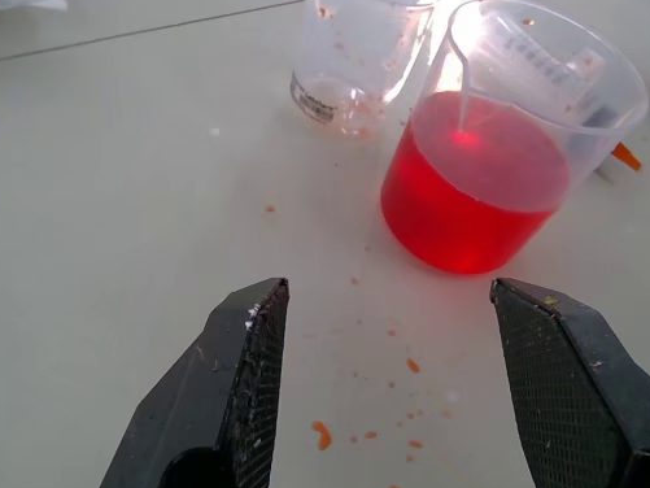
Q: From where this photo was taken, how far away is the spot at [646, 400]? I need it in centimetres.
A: approx. 6.1 centimeters
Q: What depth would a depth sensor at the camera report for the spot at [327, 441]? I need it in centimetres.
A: approx. 19.7 centimeters
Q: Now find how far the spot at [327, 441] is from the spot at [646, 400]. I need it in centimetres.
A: approx. 15.3 centimeters
